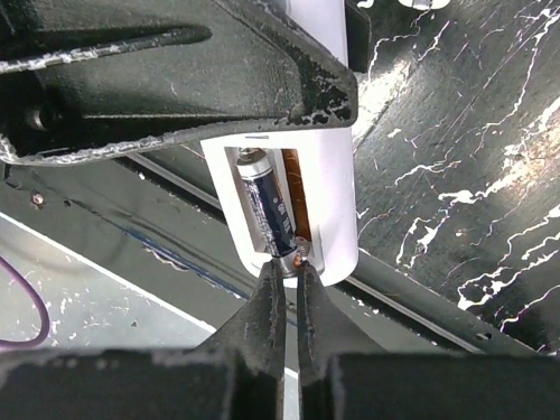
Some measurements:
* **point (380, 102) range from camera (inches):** 10.3
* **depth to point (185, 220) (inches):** 14.0
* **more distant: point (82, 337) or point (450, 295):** point (82, 337)
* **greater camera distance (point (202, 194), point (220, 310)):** point (220, 310)
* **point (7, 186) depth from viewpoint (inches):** 15.1
